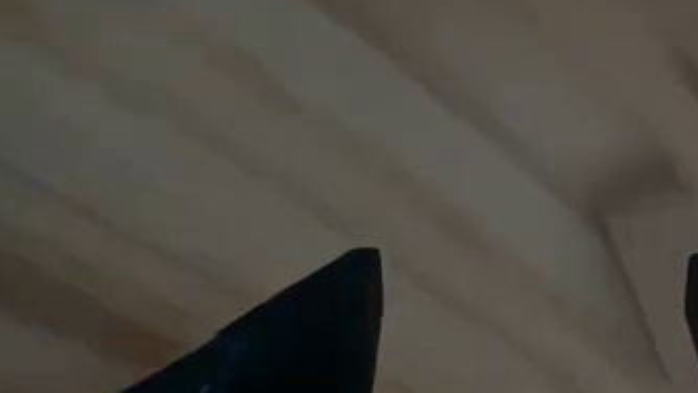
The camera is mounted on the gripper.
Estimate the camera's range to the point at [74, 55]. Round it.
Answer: approximately 0.19 m
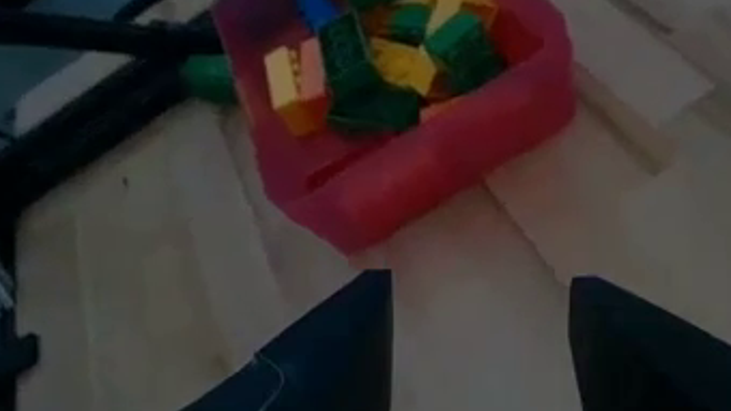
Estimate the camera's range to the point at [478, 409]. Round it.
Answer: approximately 0.33 m
